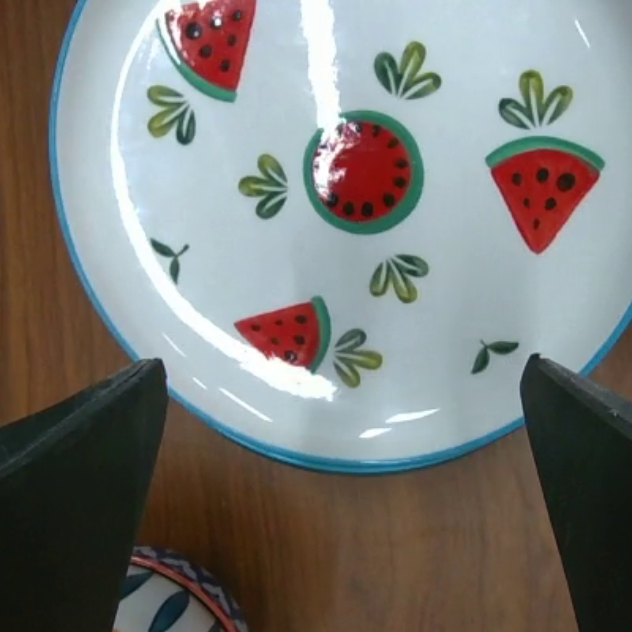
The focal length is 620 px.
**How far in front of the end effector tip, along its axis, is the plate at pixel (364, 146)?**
Roughly 8.8 cm

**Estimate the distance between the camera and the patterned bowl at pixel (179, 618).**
Roughly 21.0 cm

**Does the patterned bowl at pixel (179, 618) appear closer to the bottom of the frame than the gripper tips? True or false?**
True

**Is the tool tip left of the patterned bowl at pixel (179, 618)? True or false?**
False

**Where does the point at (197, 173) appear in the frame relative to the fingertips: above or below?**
Above

